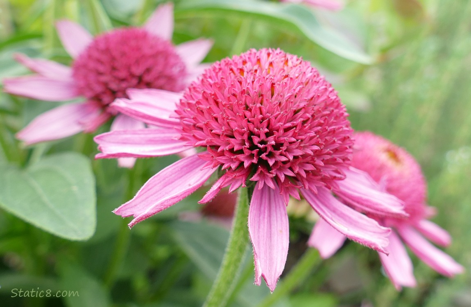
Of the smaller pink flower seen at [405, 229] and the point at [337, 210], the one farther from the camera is the smaller pink flower seen at [405, 229].
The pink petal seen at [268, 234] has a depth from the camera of 158 mm.
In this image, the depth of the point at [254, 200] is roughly 161 mm.
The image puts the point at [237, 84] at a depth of 167 mm.
